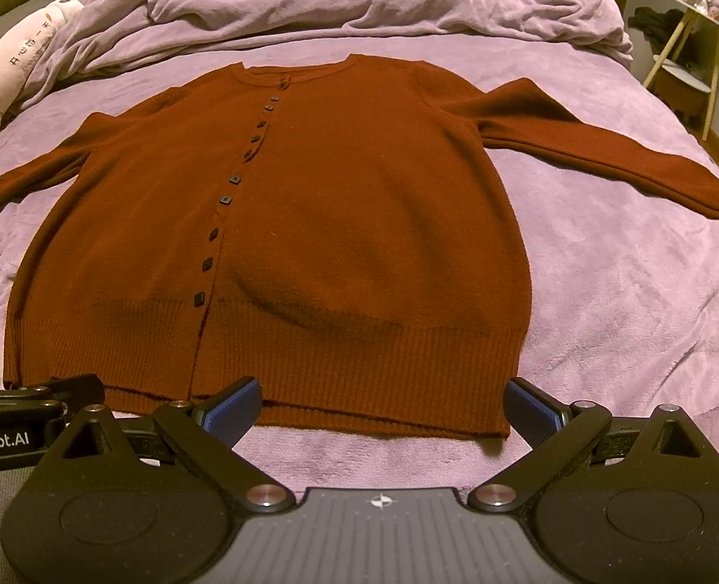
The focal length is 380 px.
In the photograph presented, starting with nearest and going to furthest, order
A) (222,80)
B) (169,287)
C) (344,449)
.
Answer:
1. (344,449)
2. (169,287)
3. (222,80)

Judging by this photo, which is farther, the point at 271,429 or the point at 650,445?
the point at 271,429

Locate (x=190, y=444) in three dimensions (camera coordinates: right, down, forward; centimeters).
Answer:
(-3.5, 3.1, 7.1)

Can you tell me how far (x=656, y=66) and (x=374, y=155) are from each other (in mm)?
2088

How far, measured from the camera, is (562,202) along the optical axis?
318mm

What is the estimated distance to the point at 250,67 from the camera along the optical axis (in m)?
0.514

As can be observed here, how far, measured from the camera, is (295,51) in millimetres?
576

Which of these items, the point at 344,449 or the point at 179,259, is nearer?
the point at 344,449

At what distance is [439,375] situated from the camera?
0.239 m

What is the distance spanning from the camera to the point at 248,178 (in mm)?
338

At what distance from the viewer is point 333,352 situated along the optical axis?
24.7cm

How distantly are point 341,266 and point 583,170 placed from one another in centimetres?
28.2

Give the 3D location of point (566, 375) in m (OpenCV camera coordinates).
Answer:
(0.142, 0.058, 0.238)

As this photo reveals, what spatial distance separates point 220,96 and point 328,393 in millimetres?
444

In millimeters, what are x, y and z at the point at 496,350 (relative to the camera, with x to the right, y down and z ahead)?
(89, 38, 240)

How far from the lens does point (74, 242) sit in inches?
12.23

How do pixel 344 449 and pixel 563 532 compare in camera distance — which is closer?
pixel 563 532

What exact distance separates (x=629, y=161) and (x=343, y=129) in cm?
32.8

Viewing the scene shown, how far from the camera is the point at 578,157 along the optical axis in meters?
0.347

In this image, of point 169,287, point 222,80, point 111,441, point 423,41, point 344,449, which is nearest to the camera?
point 111,441

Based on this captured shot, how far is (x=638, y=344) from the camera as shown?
23.7 cm

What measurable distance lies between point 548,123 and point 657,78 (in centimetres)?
199.8

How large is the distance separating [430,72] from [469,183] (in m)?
0.245
